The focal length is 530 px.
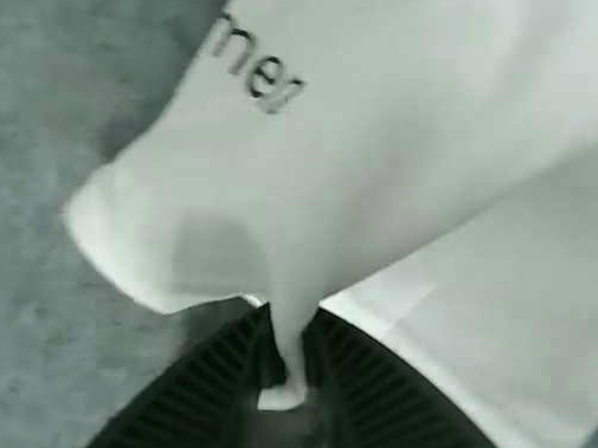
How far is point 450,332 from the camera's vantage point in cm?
15.8

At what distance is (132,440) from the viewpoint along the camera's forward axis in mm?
87

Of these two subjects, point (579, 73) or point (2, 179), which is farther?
point (2, 179)

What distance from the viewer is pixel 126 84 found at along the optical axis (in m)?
0.184

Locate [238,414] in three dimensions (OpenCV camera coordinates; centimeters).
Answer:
(-1.1, 3.4, 9.7)

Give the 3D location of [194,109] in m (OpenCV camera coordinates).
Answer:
(-0.033, -0.036, 0.172)

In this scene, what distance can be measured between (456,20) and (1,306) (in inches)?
7.83

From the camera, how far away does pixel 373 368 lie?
10.5 centimetres

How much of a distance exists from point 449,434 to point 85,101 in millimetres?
163

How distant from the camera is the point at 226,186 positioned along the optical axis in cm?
16.6

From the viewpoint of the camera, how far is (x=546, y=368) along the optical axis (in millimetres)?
153

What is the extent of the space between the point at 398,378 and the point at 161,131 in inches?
4.68

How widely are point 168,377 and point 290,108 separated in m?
0.088

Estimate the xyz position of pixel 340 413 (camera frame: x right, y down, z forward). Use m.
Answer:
(0.007, 0.034, 0.094)

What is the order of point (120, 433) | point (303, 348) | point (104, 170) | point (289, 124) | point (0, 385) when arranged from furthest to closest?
point (0, 385) → point (104, 170) → point (289, 124) → point (303, 348) → point (120, 433)

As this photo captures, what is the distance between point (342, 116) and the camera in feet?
0.497

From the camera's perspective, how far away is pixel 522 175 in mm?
144

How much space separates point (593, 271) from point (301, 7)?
11.1 cm

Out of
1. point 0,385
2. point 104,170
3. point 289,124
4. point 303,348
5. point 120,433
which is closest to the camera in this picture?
point 120,433

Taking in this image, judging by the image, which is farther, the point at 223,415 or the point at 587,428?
the point at 587,428

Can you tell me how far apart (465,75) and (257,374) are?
9.4cm

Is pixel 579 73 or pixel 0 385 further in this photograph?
pixel 0 385

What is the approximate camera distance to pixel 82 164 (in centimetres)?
19.6
